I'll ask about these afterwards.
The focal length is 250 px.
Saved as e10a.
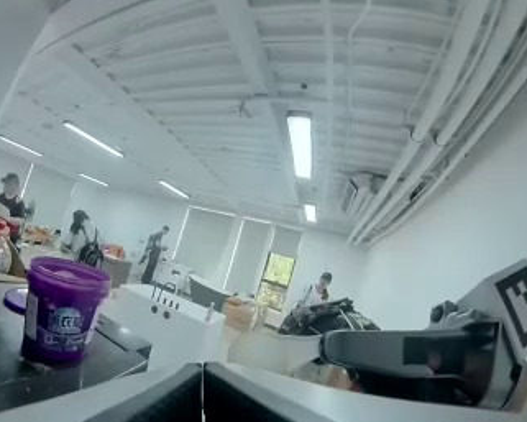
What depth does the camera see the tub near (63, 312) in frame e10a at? 0.30 m
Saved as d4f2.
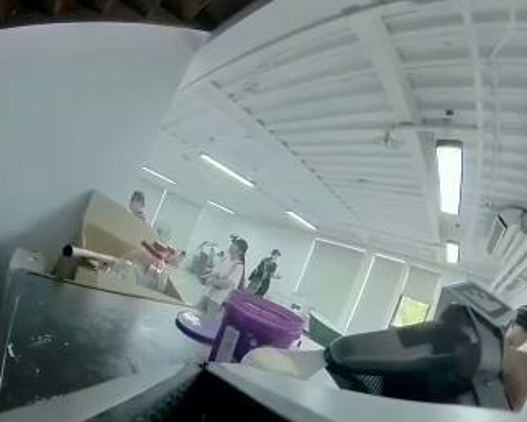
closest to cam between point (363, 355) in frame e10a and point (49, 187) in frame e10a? point (363, 355) in frame e10a
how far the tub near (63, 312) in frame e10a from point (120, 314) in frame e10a 2.98 m
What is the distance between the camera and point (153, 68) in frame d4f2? 1.43 m
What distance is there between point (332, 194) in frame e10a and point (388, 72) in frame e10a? 2.51 m
